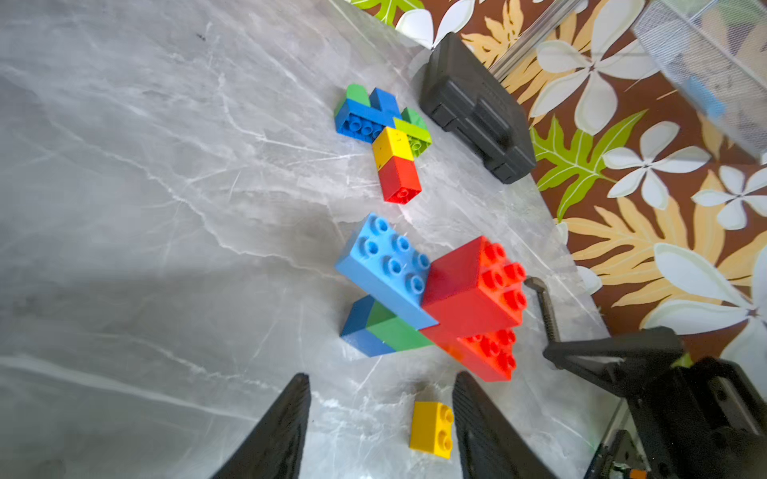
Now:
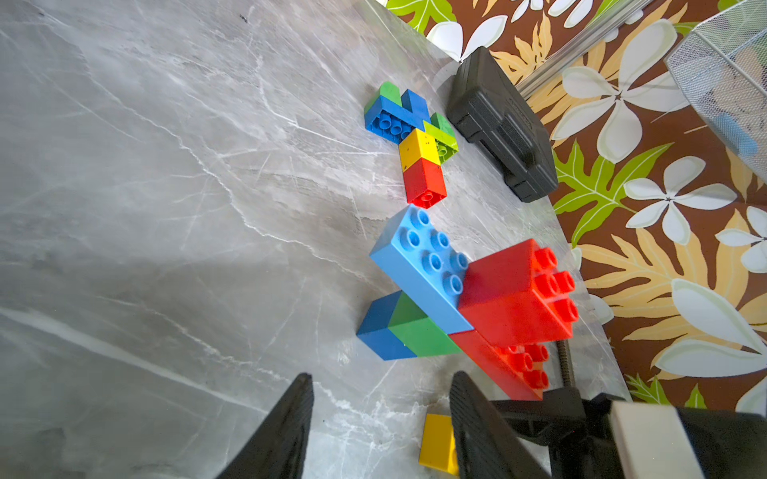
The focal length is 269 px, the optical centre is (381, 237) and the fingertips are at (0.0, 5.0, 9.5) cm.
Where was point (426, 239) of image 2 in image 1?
[387, 245]
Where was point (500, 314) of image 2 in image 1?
[457, 309]
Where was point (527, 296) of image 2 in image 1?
[476, 292]
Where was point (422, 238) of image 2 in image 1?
[381, 245]
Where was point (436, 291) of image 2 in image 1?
[398, 293]
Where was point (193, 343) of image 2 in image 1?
[179, 364]
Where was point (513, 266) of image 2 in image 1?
[465, 263]
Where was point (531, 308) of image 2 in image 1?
[481, 302]
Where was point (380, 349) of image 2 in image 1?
[364, 348]
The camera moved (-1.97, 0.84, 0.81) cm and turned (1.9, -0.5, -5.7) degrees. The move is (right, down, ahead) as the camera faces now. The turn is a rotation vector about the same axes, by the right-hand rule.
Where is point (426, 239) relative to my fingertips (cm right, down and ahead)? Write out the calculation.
Match in image 1: (387, 245)
Lens distortion: small
Corrected for the turn = (387, 245) rotated by (-1.9, 0.5, 5.7) degrees = (388, 255)
Shift in x = 388 - 426 = -38 px
Pixels from centre = 388 - 381 = 7 px
Depth = (focal length * move right - pixels from centre * move ahead) / shift = (269 * (-1.97) - 7 * 0.81) / (-38) = (-529.93 - 5.67) / (-38) = -535.6 / (-38) = 14.1 cm
Right of the camera = (x - centre x) * depth / focal length = (426 - 381) * 14.1 / 269 = 2.4 cm
Down from the camera = (y - centre y) * depth / focal length = (239 - 237) * 14.1 / 269 = 0.1 cm
From the fingertips = (right, down, depth) - fingertips = (2.4, 0.1, 14.1) - (0.0, 5.0, 9.5) = (2.4, -4.9, 4.6) cm
Is that point where the fingertips would close? no
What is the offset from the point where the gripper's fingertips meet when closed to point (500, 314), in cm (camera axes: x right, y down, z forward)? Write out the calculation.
Match in image 1: (457, 309)
Lens distortion: small
Corrected for the turn = (457, 309) rotated by (-1.9, 0.5, 5.7) degrees = (452, 326)
Shift in x = 452 - 500 = -48 px
Pixels from centre = 452 - 381 = 71 px
Depth = (focal length * move right - pixels from centre * move ahead) / shift = (269 * (-1.97) - 71 * 0.81) / (-48) = (-529.93 - 57.51) / (-48) = -587.44 / (-48) = 12.2 cm
Right of the camera: about 5.4 cm
Down from the camera: about 3.3 cm
From the fingertips = (right, down, depth) - fingertips = (5.4, 3.3, 12.2) - (0.0, 5.0, 9.5) = (5.4, -1.7, 2.7) cm
Is that point where the fingertips would close? no
